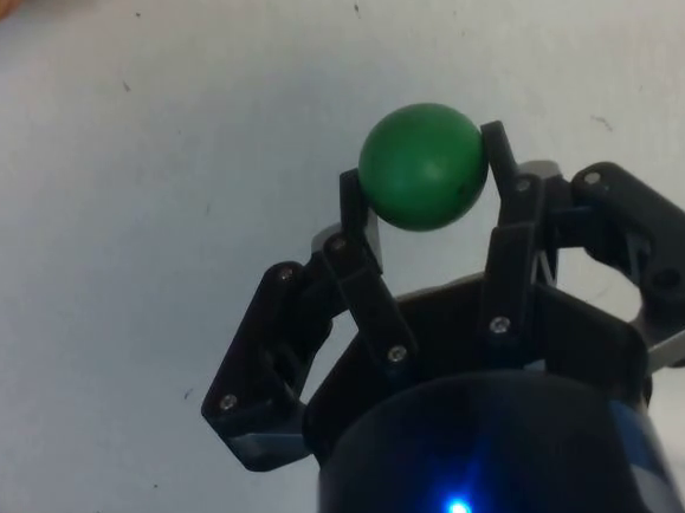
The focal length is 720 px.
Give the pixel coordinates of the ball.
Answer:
(422, 167)

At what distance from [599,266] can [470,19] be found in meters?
0.190

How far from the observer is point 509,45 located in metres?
0.371

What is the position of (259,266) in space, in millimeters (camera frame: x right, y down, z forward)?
(-53, 6, 461)

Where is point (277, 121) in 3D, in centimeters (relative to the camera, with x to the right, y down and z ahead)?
(-3.6, -7.4, 39.6)

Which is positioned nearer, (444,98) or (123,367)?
(444,98)

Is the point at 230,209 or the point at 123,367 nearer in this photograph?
the point at 230,209

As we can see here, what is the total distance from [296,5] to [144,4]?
73mm

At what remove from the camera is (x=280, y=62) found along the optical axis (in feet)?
1.231

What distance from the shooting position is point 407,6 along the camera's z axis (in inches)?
14.09

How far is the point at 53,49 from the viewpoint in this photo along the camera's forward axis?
370 mm

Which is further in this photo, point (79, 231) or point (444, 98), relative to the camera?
point (79, 231)

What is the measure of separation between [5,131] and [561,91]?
0.988 ft

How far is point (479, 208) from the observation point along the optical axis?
43.4 cm

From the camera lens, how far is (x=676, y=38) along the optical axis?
369 millimetres

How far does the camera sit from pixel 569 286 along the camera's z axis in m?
0.476

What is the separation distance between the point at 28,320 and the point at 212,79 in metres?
0.227

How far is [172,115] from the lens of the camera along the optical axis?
0.393m
